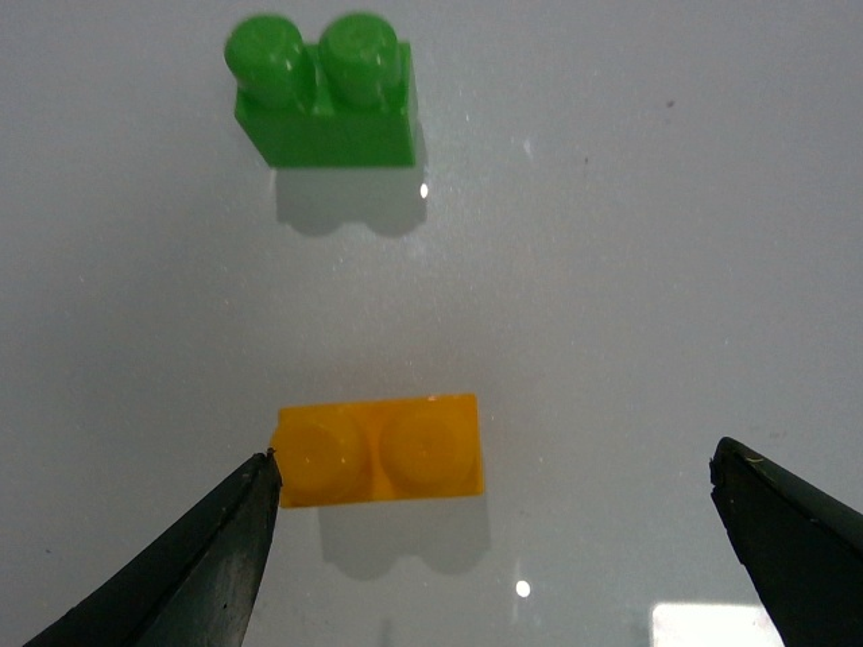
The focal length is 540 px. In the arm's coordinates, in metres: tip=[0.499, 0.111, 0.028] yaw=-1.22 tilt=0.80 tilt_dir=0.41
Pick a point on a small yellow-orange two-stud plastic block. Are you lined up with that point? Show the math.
Small yellow-orange two-stud plastic block: pixel (380, 452)
Where the gripper would land, going straight down: (468, 457)
Gap right in the image ≈ -0.025 m
Gap up in the image ≈ 0.001 m
Image right, in the arm's axes = (cos(yaw), sin(yaw)) = (cos(-1.22), sin(-1.22)) = (0.344, -0.939)
Image up, in the arm's axes = (-sin(yaw), cos(yaw)) = (0.939, 0.344)
Move = gap right · image right + gap up · image up = -0.025 · (0.344, -0.939) + 0.001 · (0.939, 0.344) = (-0.008, 0.024) m
Target = tip + move = (0.499, 0.111) + (-0.008, 0.024) = (0.491, 0.135) m
Length of the move = √((-0.008)² + 0.024²) = 0.025 m
Lined up (within 0.02 m)? 0.025 ≥ 0.02, so no
